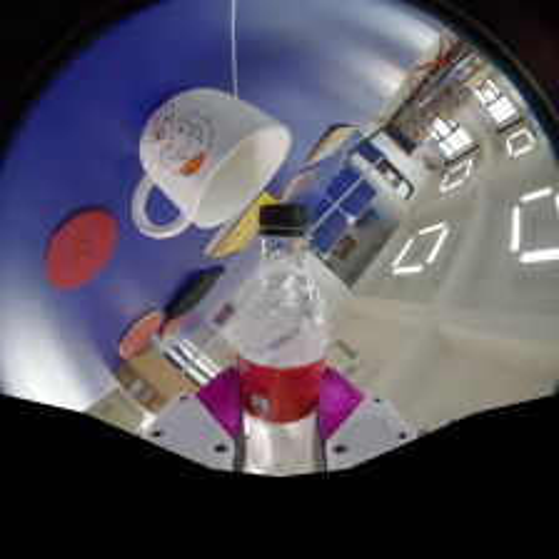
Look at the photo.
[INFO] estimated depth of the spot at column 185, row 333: 114.2 cm
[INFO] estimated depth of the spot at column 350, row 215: 631.2 cm
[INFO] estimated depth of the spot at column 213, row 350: 598.2 cm
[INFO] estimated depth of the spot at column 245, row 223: 51.8 cm
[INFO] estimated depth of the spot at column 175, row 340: 103.1 cm
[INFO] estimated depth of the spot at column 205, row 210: 14.8 cm
